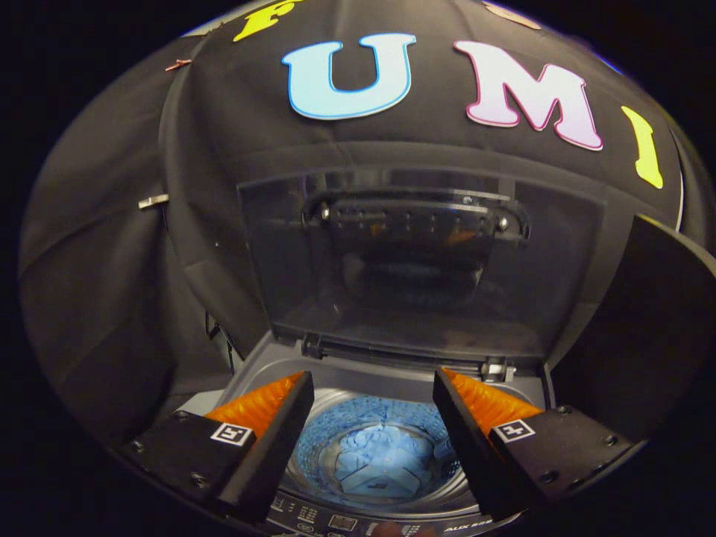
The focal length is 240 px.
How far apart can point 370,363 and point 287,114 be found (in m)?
0.587

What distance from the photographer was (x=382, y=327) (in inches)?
9.81

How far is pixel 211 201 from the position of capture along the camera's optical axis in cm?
60.1

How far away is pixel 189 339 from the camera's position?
0.792m

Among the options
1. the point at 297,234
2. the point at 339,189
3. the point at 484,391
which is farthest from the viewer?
the point at 297,234

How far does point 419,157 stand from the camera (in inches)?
16.73

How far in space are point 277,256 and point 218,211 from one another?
519mm

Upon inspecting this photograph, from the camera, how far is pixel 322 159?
1.559 ft

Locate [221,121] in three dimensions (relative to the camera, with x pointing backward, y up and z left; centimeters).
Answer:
(-47.0, 47.0, 38.9)

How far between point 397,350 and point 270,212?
21.3 cm

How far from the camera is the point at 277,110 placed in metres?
0.433

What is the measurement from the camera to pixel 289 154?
1.597 ft

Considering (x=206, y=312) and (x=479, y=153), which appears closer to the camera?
(x=479, y=153)

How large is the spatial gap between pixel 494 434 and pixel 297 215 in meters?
0.230

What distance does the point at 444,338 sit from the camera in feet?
0.763

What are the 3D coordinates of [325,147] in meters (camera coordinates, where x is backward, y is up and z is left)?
(-0.461, 0.298, 0.074)

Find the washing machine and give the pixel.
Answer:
(369, 418)

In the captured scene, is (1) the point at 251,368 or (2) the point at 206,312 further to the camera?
(2) the point at 206,312
